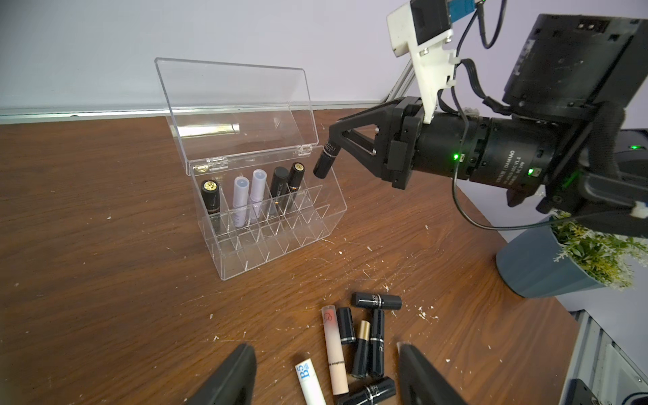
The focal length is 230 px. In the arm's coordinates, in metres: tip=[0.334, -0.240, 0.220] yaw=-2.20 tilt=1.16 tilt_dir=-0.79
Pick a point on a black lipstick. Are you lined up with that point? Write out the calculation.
Black lipstick: pixel (324, 161)
Where the gripper would land if it went straight down: (259, 386)
Gap right in the image ≈ 0.028 m
Gap up in the image ≈ 0.213 m
Image right, in the arm's axes = (cos(yaw), sin(yaw)) = (cos(-2.20), sin(-2.20)) = (-0.589, -0.808)
Image up, in the arm's axes = (-sin(yaw), cos(yaw)) = (0.808, -0.589)
Move = gap right × image right + gap up × image up = 0.028 × (-0.589, -0.808) + 0.213 × (0.808, -0.589) = (0.156, -0.148) m
Target = tip + move = (0.334, -0.240) + (0.156, -0.148) = (0.490, -0.388) m
Distance to move = √(0.156² + (-0.148)²) = 0.215 m
Lined up (within 0.02 m)? 0.215 ≥ 0.02, so no
